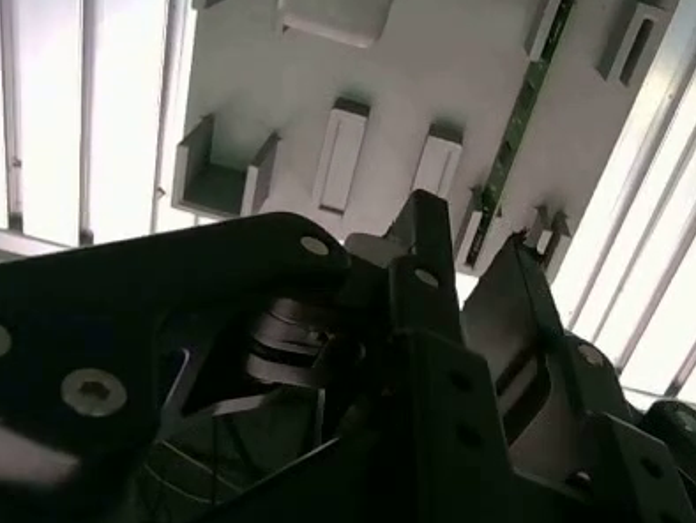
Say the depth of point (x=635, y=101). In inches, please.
12.7 inches
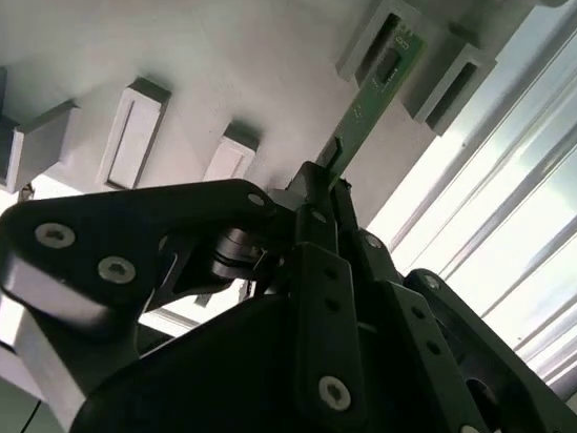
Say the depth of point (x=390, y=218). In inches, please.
9.1 inches
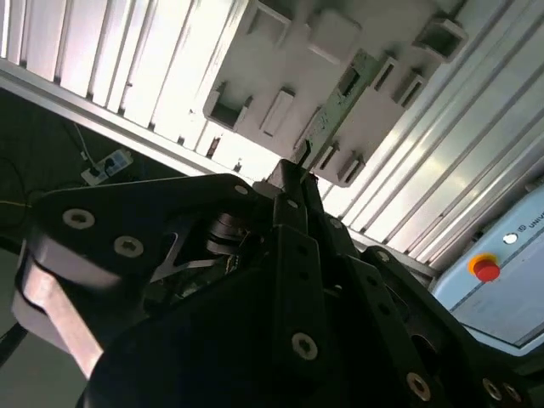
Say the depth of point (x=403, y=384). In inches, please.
2.5 inches
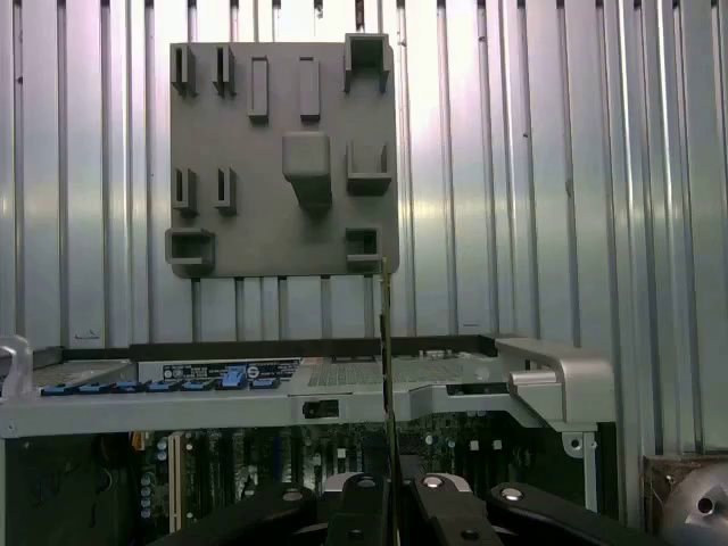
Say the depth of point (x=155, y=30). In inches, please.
16.6 inches
